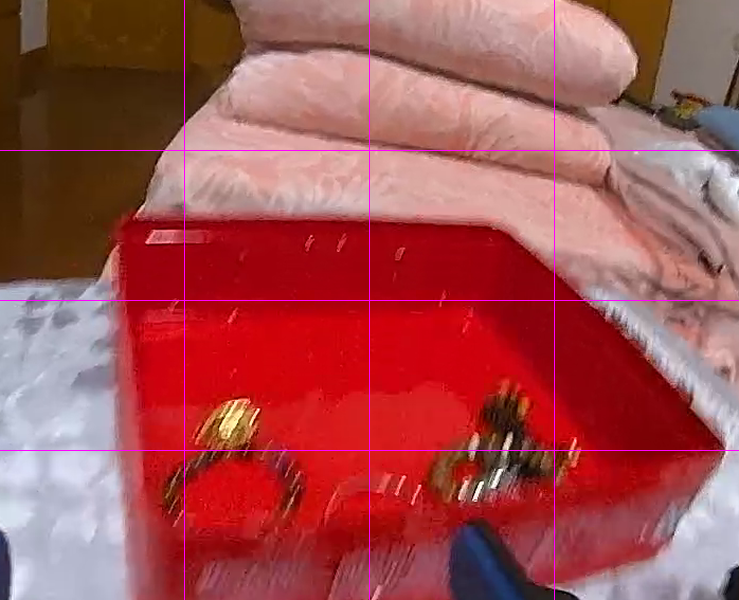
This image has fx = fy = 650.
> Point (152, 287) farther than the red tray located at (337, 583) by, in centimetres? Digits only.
17
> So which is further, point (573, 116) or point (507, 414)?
point (573, 116)
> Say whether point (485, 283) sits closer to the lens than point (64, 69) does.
Yes
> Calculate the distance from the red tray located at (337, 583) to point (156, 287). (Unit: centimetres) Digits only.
22
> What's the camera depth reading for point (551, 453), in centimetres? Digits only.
32
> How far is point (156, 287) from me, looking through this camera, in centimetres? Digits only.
36
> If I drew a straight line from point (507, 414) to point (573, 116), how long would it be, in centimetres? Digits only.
81
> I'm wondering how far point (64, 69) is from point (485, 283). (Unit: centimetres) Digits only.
369
